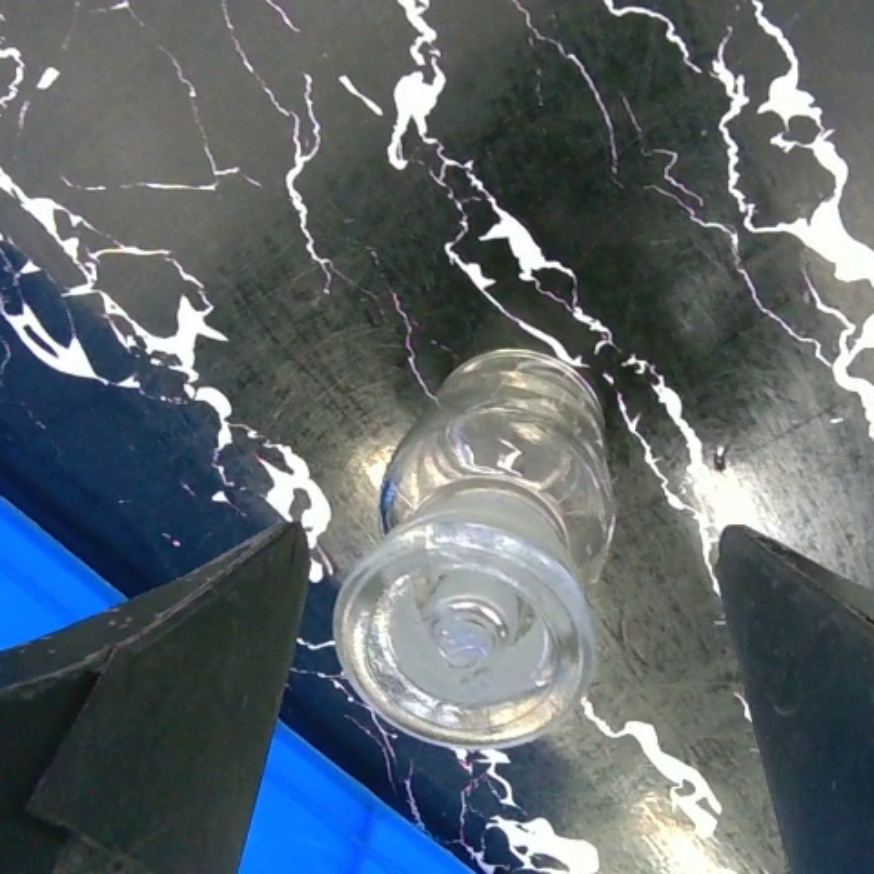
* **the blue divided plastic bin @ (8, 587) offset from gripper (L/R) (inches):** left 5.2
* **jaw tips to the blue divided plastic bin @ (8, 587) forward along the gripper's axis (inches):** 0.4
